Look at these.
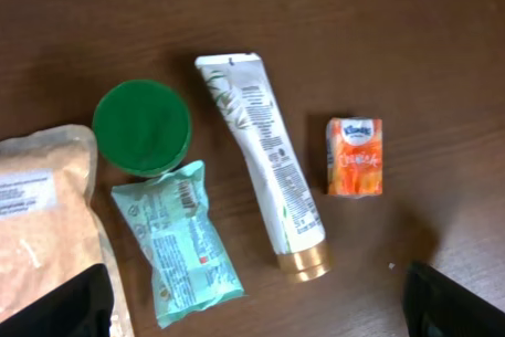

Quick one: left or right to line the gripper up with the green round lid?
Left

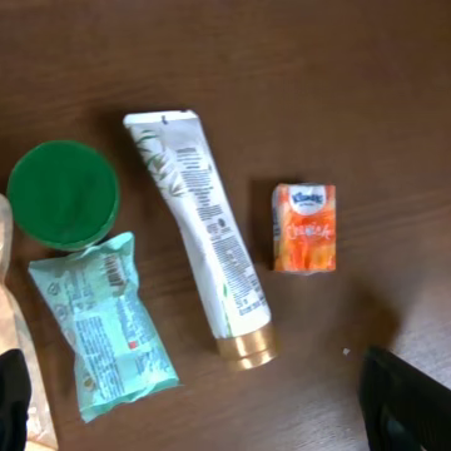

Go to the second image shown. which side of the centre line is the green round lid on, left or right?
Left

